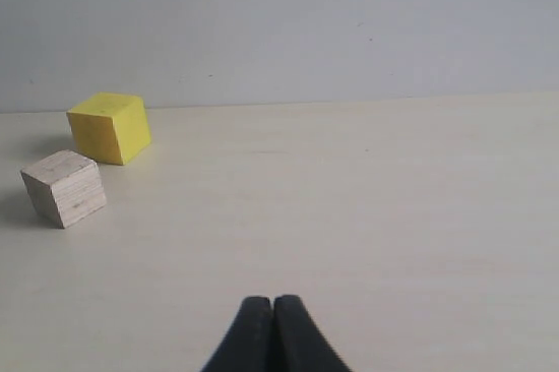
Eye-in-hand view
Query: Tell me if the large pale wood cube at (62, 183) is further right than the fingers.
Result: No.
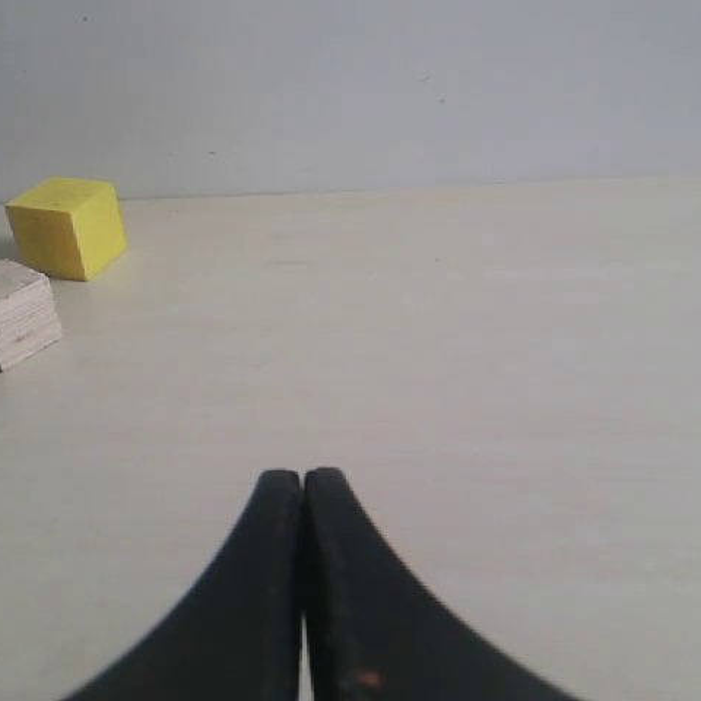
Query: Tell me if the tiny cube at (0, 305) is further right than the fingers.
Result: No.
